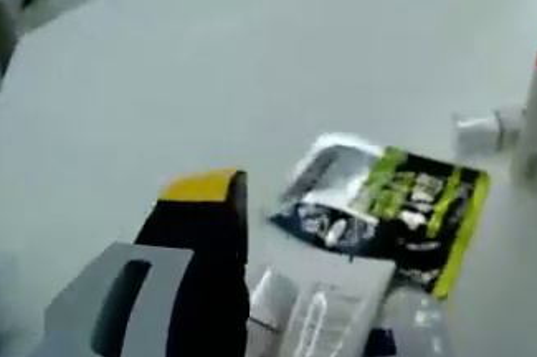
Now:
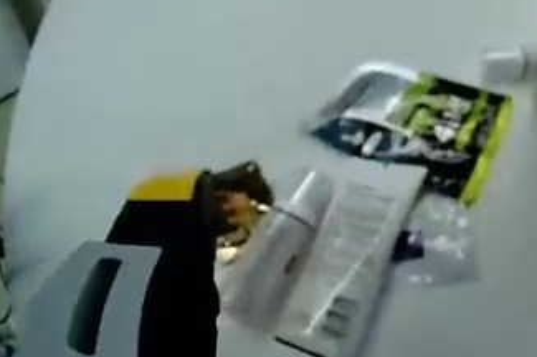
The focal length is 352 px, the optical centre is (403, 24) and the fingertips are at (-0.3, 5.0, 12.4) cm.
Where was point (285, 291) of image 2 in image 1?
out of view
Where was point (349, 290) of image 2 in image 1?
out of view
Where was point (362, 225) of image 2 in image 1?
[326, 328]
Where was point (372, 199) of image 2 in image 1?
[336, 299]
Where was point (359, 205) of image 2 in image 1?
[322, 307]
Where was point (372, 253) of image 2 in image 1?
out of view
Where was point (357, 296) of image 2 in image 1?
out of view
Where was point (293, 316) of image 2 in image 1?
out of view
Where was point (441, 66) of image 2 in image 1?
[410, 138]
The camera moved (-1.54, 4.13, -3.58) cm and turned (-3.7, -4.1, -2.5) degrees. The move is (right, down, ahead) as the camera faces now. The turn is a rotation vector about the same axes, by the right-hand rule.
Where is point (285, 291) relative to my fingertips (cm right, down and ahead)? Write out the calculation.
Match in image 1: out of view, so can't triangulate
Depth ≈ 15.9 cm
Right of the camera ≈ -7.2 cm
Down from the camera ≈ 16.3 cm
From the fingertips = (right, down, depth) - fingertips = (-7.2, 16.3, 15.9) - (-0.3, 5.0, 12.4) = (-6.9, 11.3, 3.5) cm
Between the fingers? no
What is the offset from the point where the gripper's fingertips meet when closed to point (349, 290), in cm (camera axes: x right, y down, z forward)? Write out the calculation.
Match in image 1: out of view, so can't triangulate
Depth ≈ 15.2 cm
Right of the camera ≈ -3.0 cm
Down from the camera ≈ 14.7 cm
From the fingertips = (right, down, depth) - fingertips = (-3.0, 14.7, 15.2) - (-0.3, 5.0, 12.4) = (-2.7, 9.7, 2.8) cm
Between the fingers? no
